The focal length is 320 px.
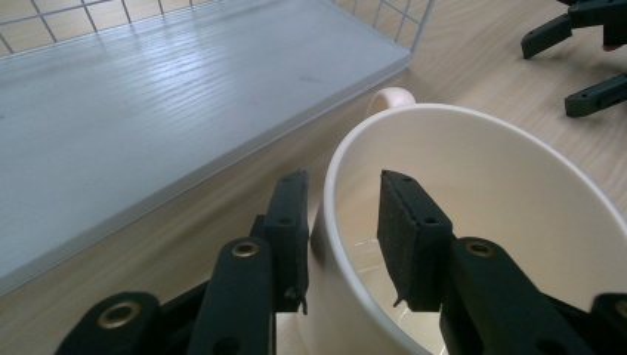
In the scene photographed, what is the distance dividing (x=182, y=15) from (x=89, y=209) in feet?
0.607

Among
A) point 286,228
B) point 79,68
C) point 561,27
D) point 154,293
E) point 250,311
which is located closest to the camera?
point 250,311

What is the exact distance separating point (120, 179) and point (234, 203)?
0.190ft

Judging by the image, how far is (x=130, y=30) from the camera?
0.240 m

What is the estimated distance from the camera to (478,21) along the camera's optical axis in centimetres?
35.3

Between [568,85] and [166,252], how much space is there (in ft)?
1.177

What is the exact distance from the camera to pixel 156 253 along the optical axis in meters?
0.157

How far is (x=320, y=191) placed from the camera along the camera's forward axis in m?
0.191

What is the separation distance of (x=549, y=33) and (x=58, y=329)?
1.360 ft

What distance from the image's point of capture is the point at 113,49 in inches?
8.79

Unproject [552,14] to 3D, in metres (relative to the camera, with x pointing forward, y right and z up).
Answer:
(0.388, 0.291, 0.200)

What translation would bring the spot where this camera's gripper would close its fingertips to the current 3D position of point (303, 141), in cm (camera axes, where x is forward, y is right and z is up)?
(10.0, -1.6, 3.2)

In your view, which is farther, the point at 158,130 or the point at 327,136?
the point at 327,136

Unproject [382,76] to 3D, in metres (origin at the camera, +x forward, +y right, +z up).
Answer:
(0.254, 0.054, 0.080)

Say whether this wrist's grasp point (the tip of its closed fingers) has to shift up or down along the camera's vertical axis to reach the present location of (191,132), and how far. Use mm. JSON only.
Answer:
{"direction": "up", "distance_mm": 34}

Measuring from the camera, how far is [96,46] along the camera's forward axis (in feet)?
0.730

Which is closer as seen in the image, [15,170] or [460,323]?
[460,323]

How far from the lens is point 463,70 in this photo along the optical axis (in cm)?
28.9

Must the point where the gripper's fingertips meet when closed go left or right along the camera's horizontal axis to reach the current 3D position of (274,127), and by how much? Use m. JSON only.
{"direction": "left", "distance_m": 0.034}

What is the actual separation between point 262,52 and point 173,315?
21.7 cm

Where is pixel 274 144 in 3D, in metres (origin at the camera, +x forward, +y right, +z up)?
(0.208, -0.026, 0.022)

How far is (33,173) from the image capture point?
0.157 m

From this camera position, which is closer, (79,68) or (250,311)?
(250,311)

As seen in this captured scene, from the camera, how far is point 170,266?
0.154 metres

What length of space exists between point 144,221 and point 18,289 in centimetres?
5.5

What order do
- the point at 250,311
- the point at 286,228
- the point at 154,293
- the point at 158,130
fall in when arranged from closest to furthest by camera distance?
the point at 250,311
the point at 286,228
the point at 154,293
the point at 158,130

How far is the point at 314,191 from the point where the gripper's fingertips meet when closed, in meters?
0.077
